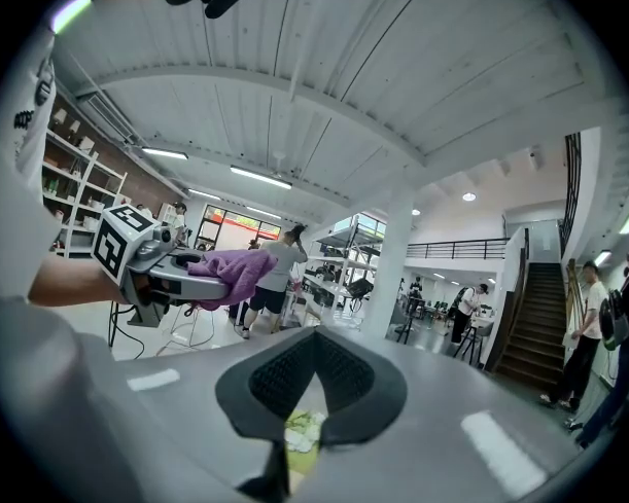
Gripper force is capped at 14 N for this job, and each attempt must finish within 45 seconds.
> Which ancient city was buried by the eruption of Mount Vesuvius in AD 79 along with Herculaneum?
Pompeii was buried along with Herculaneum in that eruption.
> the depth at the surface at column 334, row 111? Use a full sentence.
Seen from the camera, the surface at column 334, row 111 lies at a depth of 1.15 m.
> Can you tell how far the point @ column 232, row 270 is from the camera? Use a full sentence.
The range from the camera to the point @ column 232, row 270 is 0.19 m.
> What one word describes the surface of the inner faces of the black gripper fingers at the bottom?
Textured
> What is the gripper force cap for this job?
The gripper force is capped at 14 N.
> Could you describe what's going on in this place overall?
This is a bright indoor space with a high white ceiling, long strip lights, shelves and a staircase. Several people are standing around in the background, some near tripods. In the foreground, an arm reaches in from the left with a gripper device holding something purple.
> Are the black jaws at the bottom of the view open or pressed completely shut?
The black jaws are open, with a gap between them.
